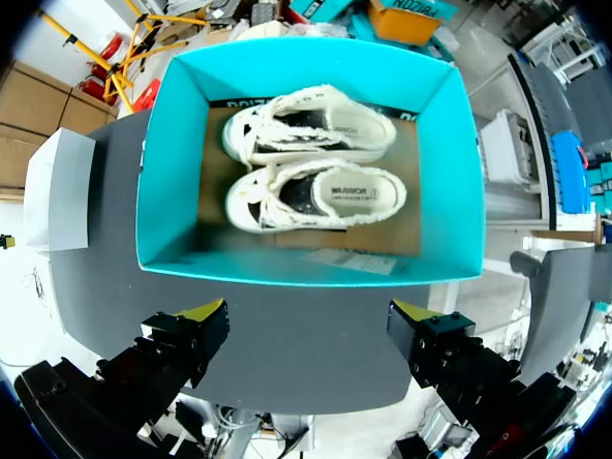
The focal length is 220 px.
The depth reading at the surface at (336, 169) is 24 centimeters.
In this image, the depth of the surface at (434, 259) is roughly 29 centimeters.
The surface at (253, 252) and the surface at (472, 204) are 31 centimeters apart.
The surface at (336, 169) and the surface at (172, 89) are 25 centimeters apart.
